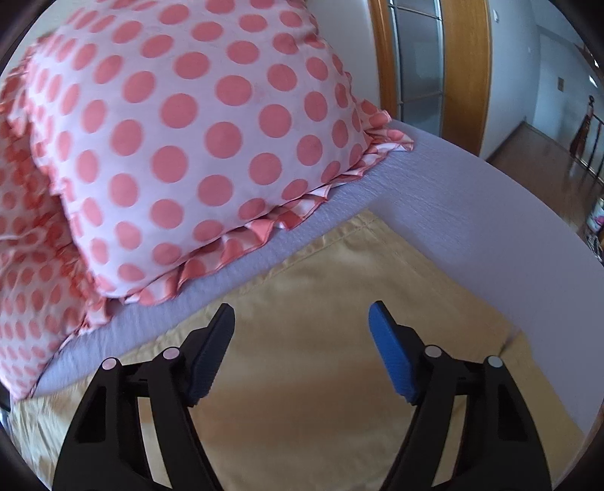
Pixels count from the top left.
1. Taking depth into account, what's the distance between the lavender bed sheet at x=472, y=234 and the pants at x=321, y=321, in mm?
172 millimeters
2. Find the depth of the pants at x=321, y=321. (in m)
0.164 meters
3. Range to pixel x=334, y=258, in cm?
19.8 centimeters
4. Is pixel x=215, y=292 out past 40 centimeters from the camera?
No
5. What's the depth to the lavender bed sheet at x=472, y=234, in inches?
7.4 inches
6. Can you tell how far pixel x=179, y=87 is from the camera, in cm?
12.4 centimeters
